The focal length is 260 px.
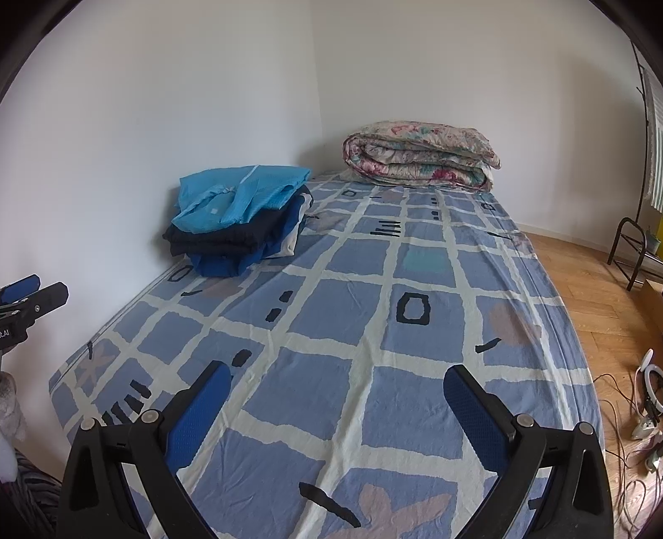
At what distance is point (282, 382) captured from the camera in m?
0.296

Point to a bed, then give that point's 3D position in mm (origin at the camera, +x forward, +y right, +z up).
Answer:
[333, 315], at (396, 3, -72)

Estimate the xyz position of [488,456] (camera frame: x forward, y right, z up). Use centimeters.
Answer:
(5.5, 5.1, -5.9)

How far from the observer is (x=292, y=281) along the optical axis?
1.593 ft

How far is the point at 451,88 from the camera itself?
1.145 metres

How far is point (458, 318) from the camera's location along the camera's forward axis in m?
0.360

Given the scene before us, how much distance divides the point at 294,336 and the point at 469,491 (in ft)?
0.996

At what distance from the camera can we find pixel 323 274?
0.497 metres

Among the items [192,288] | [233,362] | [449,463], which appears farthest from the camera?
[192,288]

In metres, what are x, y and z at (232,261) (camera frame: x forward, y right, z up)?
(0.547, -0.219, 0.020)

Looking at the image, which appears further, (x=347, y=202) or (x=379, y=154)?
(x=379, y=154)

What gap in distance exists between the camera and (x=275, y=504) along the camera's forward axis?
0.164 m

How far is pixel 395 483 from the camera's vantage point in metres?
0.175

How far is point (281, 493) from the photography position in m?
0.175

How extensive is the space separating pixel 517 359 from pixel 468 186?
973 millimetres

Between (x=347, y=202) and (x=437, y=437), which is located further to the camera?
(x=347, y=202)

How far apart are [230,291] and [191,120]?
686 mm

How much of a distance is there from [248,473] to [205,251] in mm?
461

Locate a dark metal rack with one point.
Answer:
(638, 259)
